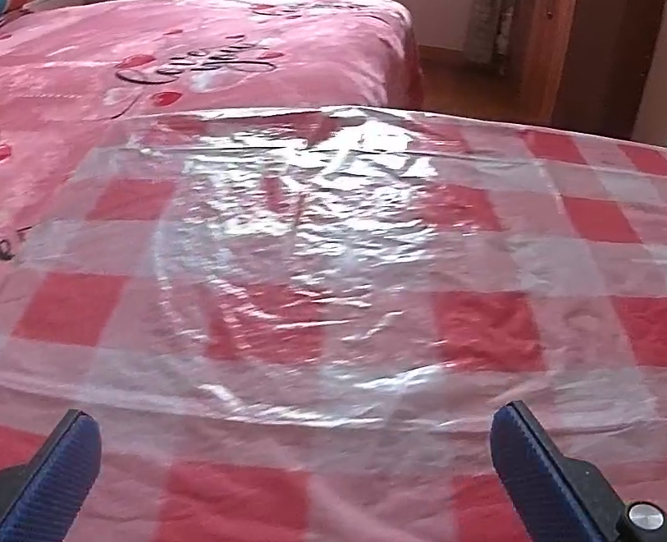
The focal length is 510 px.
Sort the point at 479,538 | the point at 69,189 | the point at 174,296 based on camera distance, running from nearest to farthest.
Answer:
the point at 479,538, the point at 174,296, the point at 69,189

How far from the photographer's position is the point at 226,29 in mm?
1070

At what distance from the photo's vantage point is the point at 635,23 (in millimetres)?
1198

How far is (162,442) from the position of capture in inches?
7.63

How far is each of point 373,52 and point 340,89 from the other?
10.86 inches

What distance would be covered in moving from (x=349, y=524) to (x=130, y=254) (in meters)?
0.20

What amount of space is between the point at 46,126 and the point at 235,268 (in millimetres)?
588

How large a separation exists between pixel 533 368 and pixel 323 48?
832 millimetres

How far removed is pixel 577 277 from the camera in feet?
0.93

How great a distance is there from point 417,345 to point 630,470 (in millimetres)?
121

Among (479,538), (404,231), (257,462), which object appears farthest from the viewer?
(404,231)

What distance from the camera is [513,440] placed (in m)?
0.10

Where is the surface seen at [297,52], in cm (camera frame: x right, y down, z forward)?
(-6.3, -40.8, 88.0)

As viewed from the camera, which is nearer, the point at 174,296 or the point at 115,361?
the point at 115,361

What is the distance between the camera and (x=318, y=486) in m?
0.18

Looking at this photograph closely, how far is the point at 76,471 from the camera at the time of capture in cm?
9.3

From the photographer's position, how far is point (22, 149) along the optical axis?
0.62 m

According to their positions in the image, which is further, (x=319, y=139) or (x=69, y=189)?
(x=319, y=139)

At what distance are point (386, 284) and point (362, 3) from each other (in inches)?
52.07

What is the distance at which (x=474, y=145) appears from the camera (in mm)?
407

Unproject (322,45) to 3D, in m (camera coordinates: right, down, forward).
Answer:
(-0.017, -0.444, 0.925)

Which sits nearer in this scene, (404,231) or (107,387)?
(107,387)

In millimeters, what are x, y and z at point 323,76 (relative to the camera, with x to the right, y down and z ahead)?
(-13, -313, 771)
